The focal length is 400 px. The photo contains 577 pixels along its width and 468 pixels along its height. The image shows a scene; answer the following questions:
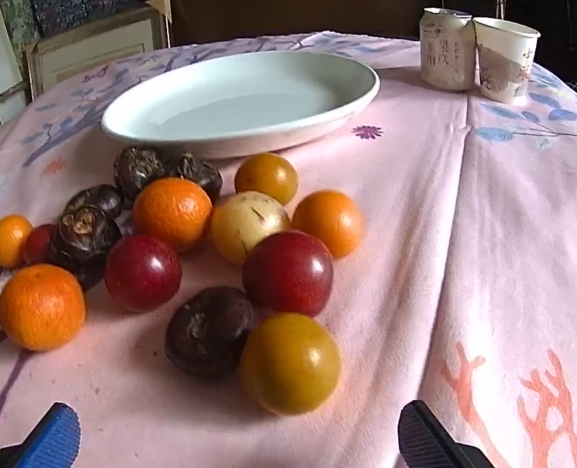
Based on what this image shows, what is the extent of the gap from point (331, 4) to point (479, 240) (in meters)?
1.127

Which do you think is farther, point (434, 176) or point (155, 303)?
point (434, 176)

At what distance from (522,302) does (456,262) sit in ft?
0.136

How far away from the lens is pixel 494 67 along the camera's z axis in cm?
35.2

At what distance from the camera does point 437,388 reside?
139 millimetres

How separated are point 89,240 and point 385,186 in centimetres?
18.9

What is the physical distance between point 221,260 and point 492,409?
153mm

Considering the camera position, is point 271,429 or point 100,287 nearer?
point 271,429

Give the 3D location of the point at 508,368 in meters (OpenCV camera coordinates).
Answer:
(0.094, 0.052, 0.142)

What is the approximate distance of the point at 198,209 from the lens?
204 mm

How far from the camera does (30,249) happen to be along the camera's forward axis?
217mm

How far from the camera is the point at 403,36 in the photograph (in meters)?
1.083

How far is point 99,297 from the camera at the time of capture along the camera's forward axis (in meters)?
0.203

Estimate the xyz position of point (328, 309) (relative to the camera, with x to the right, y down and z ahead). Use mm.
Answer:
(18, 34, 181)

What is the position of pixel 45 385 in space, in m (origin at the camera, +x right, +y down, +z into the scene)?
(-0.115, 0.070, 0.154)

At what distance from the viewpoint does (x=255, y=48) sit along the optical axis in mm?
578

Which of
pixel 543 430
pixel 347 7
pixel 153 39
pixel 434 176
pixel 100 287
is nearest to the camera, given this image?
pixel 543 430

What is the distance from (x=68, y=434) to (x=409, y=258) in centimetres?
17.2

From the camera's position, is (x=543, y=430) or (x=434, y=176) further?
(x=434, y=176)

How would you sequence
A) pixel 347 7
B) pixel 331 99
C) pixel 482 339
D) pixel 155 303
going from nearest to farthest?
1. pixel 482 339
2. pixel 155 303
3. pixel 331 99
4. pixel 347 7

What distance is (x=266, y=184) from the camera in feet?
0.744

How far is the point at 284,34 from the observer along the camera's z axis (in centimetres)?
116.7

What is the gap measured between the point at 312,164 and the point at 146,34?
1.193 meters
